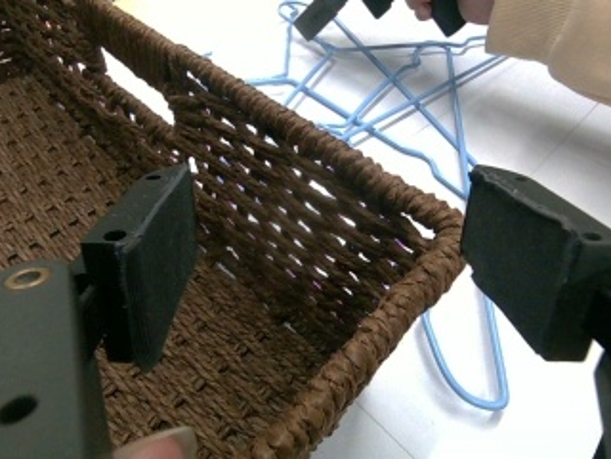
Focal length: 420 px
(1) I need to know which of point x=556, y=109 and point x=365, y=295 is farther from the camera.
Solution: Point x=556, y=109
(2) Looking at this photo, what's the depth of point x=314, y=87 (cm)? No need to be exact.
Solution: Approximately 38 cm
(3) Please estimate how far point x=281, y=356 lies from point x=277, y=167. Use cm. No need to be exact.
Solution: Approximately 10 cm
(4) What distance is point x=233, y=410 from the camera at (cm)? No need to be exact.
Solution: Approximately 19 cm
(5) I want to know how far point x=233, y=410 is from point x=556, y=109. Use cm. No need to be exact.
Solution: Approximately 40 cm
